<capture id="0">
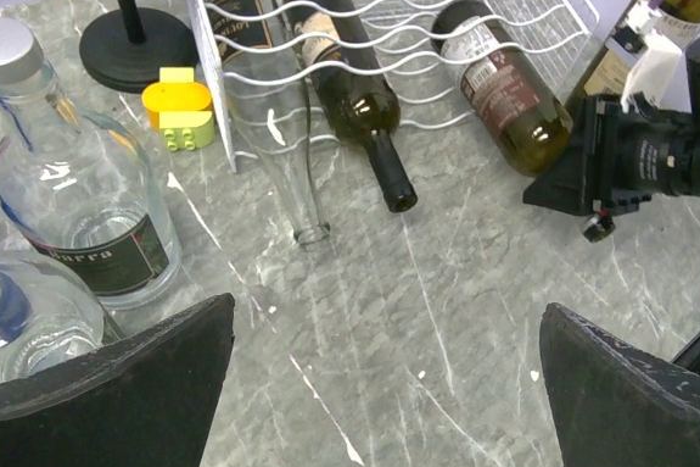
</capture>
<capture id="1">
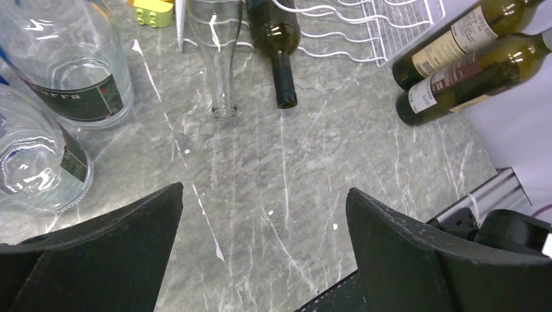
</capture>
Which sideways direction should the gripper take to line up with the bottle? right
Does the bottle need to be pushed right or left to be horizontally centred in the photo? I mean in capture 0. right
